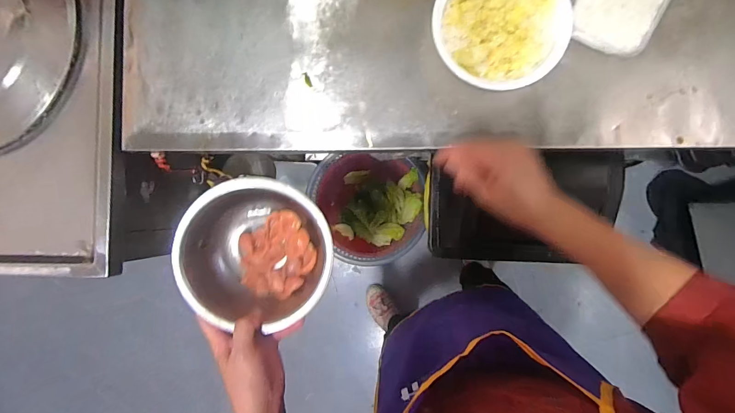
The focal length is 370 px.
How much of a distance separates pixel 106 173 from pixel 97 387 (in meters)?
1.416

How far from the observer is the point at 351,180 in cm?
113.6

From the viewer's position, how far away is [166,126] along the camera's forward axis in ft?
1.721

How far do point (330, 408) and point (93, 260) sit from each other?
3.228 feet

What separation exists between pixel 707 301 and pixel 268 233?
0.437 m

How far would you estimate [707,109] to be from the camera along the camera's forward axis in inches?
19.96

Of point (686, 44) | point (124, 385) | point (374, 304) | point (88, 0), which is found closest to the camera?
point (686, 44)

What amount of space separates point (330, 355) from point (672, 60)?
1207mm

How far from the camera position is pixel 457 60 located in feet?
1.559

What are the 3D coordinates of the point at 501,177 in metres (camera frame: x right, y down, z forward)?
(0.135, -0.029, 0.373)

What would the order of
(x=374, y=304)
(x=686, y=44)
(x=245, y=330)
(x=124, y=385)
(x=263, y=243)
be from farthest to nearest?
(x=124, y=385)
(x=374, y=304)
(x=686, y=44)
(x=263, y=243)
(x=245, y=330)

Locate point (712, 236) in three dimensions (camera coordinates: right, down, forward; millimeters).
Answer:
(963, 84, 1031)

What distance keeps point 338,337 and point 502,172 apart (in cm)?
109.7

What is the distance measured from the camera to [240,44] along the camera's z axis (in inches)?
20.32

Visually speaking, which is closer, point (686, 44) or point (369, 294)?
point (686, 44)

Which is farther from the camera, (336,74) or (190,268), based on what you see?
(336,74)

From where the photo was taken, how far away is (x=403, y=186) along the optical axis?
1020 millimetres

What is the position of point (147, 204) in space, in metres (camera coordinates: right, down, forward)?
(-0.387, -0.003, 0.649)

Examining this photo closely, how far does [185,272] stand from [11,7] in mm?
551

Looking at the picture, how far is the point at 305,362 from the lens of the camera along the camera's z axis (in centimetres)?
126.4

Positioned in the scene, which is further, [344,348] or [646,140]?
[344,348]

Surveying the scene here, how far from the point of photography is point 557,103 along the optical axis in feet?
1.669

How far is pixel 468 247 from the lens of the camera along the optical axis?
2.575ft
